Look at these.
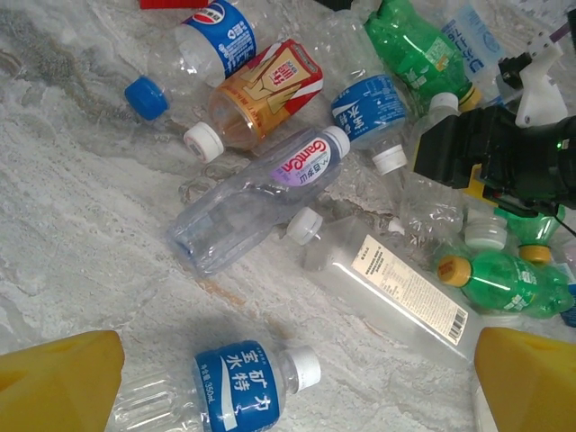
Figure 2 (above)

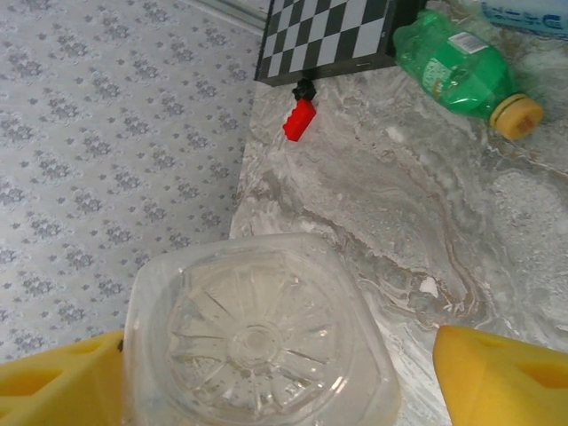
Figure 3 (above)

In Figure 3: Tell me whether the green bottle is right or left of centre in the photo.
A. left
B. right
B. right
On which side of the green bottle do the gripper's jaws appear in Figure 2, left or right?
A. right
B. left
B. left
